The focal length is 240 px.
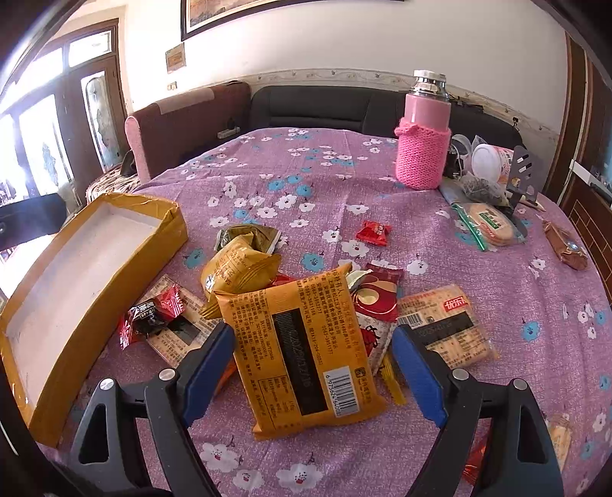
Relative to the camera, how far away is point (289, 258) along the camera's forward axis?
0.737 feet

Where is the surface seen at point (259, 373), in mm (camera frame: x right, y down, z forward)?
(-28, 58, 113)

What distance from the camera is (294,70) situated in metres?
1.271

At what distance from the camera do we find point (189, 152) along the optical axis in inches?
47.90

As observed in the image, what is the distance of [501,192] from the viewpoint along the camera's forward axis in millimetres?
277

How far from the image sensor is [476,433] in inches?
3.99

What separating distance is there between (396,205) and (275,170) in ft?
0.711

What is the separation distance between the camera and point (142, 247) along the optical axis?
0.593 feet

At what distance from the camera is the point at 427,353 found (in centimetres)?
8.2

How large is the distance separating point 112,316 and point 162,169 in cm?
132.2

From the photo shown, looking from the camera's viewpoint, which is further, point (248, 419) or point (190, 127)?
point (190, 127)

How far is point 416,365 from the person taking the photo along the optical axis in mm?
81

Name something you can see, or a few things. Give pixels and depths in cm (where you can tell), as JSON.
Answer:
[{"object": "big packet", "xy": [302, 352], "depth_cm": 11.5}, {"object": "tray", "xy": [88, 283]}, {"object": "table", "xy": [497, 275], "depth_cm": 19.6}, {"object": "bottle", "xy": [424, 132], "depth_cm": 26.1}, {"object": "cracker pack", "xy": [446, 329], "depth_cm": 14.7}, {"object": "small candy", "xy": [374, 231], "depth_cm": 22.7}]

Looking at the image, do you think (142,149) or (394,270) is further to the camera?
(142,149)

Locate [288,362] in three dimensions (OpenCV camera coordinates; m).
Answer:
(-0.012, 0.051, 0.114)

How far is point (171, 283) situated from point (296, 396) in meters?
0.142

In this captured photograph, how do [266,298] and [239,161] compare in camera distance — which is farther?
[239,161]

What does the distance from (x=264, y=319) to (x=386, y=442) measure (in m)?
0.110
